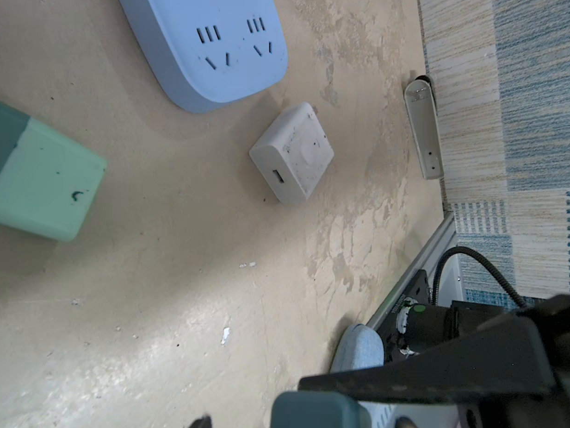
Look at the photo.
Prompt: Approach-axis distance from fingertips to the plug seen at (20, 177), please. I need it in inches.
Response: 2.3

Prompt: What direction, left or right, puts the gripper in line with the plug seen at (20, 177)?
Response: left

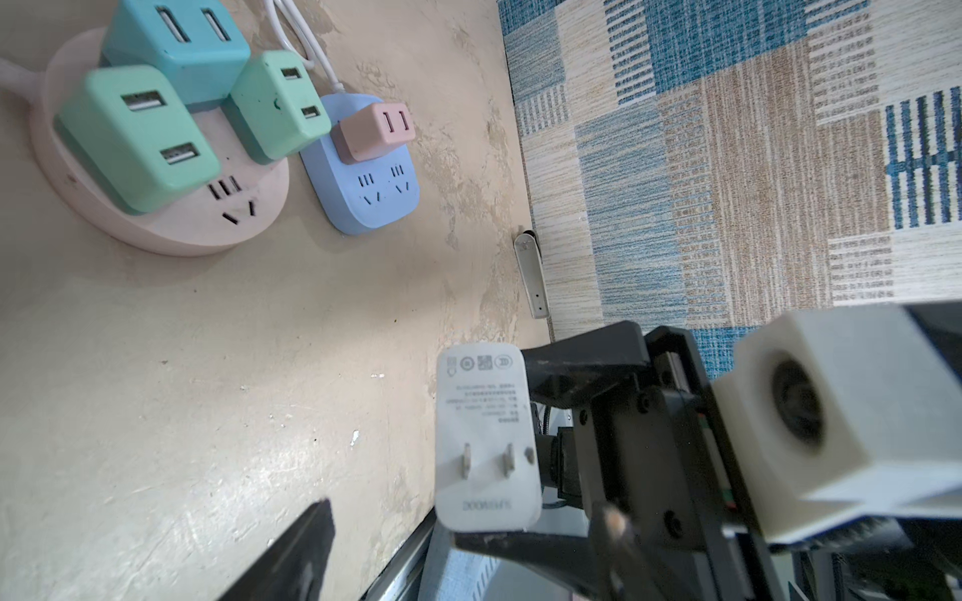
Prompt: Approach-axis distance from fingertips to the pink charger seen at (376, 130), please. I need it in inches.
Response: 7.2

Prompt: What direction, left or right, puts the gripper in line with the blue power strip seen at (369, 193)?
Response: left

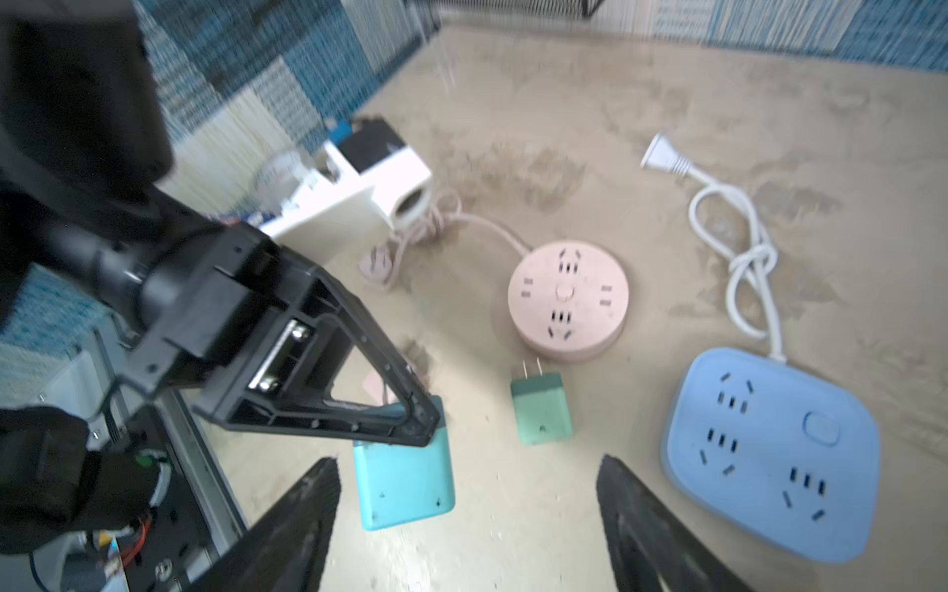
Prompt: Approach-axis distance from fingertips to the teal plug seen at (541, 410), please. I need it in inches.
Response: 4.9

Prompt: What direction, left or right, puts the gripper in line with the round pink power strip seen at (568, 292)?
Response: right

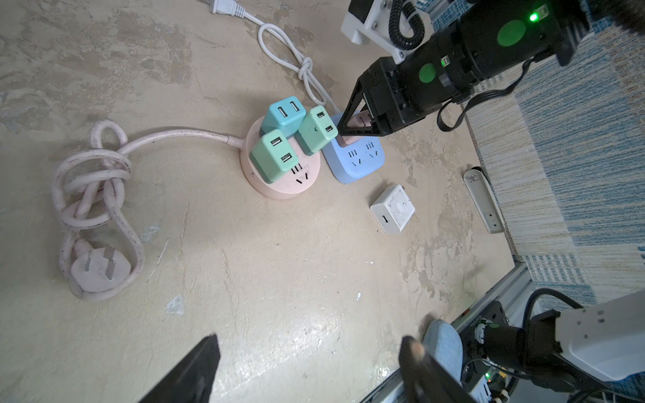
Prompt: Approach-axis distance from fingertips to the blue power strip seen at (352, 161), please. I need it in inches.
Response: 10.2

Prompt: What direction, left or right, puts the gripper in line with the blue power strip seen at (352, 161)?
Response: right

